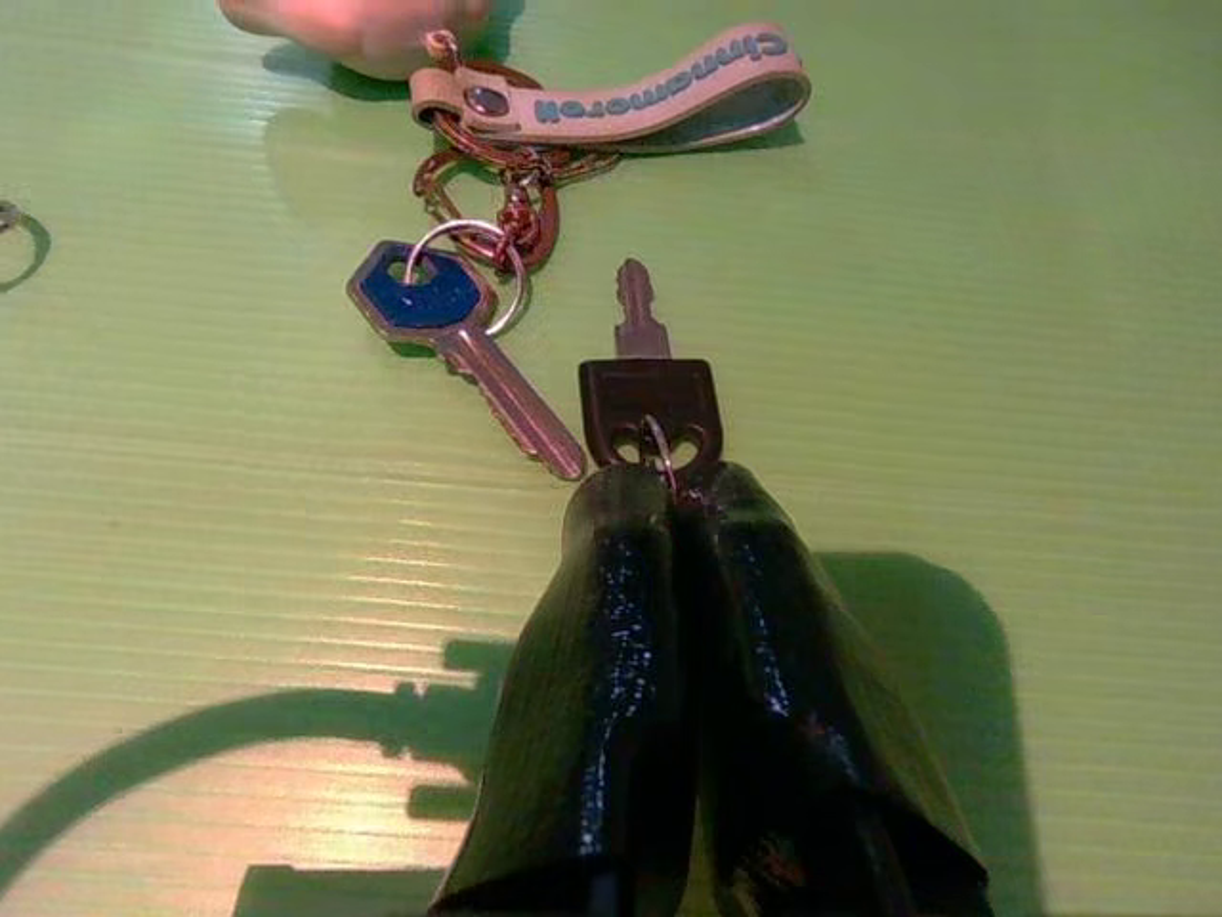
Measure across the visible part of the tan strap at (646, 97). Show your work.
Real span ≈ 6.2 cm
Endpoints: (460, 123), (808, 75)
Span in the image = √((808 − 460)² + (123 − 75)²) = 351 px
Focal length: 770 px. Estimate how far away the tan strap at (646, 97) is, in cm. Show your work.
Distance = focal length × real span / span in the image = 770 × 6.2 / 351 = 13.6 cm
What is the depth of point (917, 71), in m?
0.166
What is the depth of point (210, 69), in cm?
15.0
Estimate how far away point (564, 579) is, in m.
0.084
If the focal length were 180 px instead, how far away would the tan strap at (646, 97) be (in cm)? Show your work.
Distance = focal length × real span / span in the image = 180 × 6.2 / 351 = 3.2 cm
